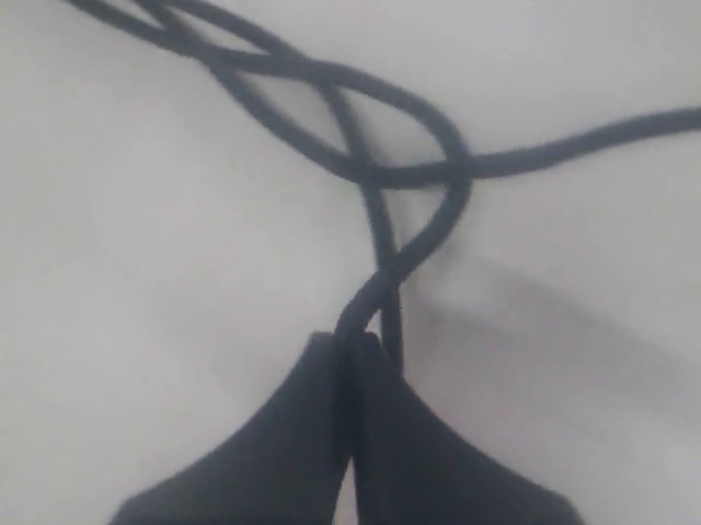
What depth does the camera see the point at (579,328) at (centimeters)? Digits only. 15.2
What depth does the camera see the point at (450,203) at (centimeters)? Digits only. 16.5
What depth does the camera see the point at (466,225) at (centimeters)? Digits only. 16.4
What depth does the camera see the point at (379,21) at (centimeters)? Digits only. 17.6
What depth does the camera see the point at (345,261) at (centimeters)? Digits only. 17.5
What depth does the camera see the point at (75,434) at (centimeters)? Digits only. 20.4
